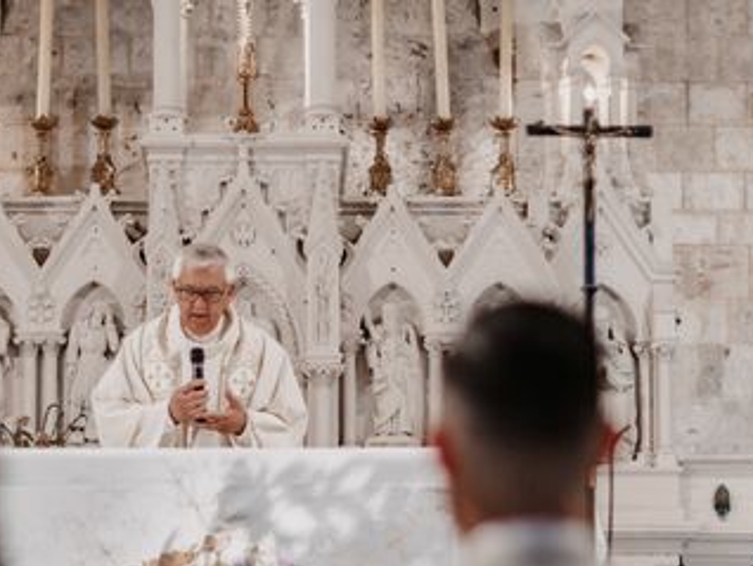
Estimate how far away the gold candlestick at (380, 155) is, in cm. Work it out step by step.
Edges: (380, 117), (380, 196)
Actual span ≈ 33.4 cm
Apparent span = 196 - 117 = 79 px
Focal length ≈ 2060 px
Distance = focal length × actual span / apparent span = 2060 × 33.4 / 79 = 870.9 cm
